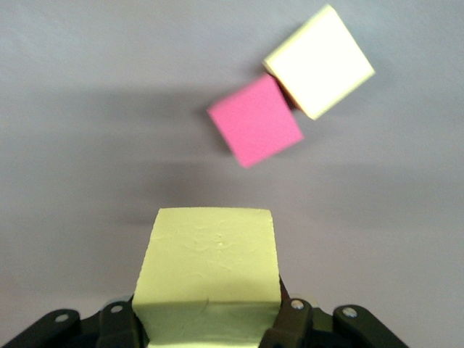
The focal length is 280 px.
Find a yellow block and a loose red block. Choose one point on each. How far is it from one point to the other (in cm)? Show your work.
Yellow block: at (320, 61), depth ≈ 21.9 cm
Loose red block: at (255, 121), depth ≈ 23.9 cm
Offset across the image ≈ 6.5 cm
Depth offset = 23.9 - 21.9 = 2.0 cm
Total distance = √(offset across the image² + depth offset²) = √(6.5² + 2.0²) = 6.8 cm
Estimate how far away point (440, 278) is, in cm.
36.0
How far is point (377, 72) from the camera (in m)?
0.28
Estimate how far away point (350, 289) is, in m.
0.37
